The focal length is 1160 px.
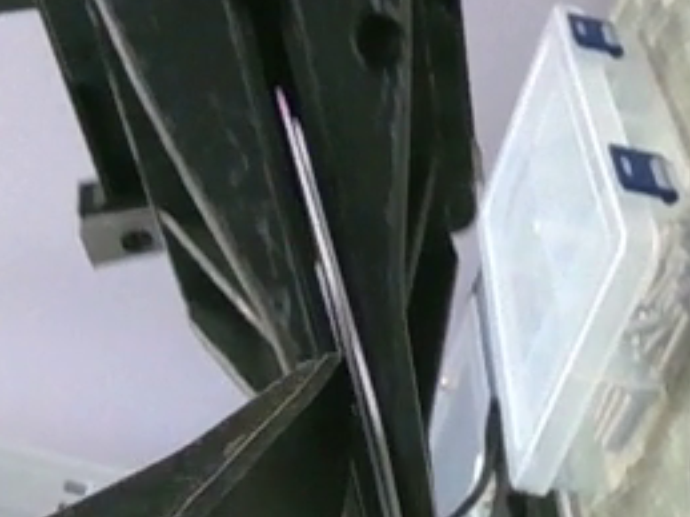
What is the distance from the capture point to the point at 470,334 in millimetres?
760

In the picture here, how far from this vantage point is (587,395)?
445 millimetres

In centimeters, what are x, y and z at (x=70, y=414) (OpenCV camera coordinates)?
(-18.0, 10.5, 83.3)

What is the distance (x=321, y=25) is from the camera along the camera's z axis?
0.181 meters

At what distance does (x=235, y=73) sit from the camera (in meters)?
0.181

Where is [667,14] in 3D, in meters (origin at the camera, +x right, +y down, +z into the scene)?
(0.150, -0.114, 0.521)

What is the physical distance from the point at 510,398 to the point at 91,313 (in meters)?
0.364

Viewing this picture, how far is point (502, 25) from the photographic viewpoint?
2.134 feet

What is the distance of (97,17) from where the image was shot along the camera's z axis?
0.197m

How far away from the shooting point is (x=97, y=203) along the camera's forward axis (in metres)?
0.236

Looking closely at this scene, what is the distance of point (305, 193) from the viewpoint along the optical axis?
18.3 centimetres

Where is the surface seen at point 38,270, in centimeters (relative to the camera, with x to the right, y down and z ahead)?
(-18.4, 0.7, 76.4)

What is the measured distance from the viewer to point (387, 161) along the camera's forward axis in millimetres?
182
